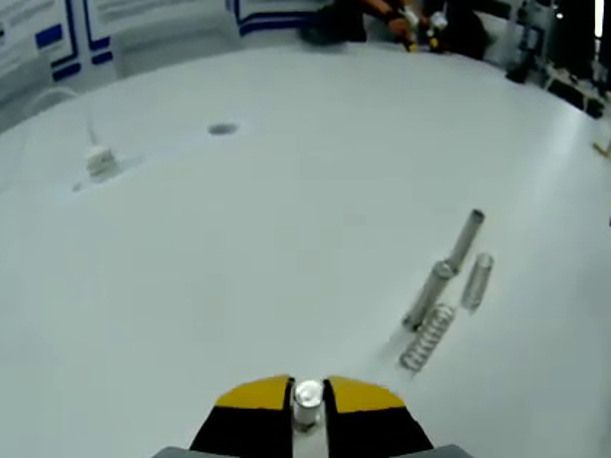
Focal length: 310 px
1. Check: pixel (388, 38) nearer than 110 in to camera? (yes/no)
Yes
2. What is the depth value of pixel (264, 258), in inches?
9.2 in
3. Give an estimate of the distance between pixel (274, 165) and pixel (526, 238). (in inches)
11.2 in
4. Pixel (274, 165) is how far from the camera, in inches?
13.1 in
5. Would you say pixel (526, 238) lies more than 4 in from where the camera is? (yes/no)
Yes
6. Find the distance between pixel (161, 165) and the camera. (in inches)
13.0 in
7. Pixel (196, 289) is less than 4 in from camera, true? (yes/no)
No
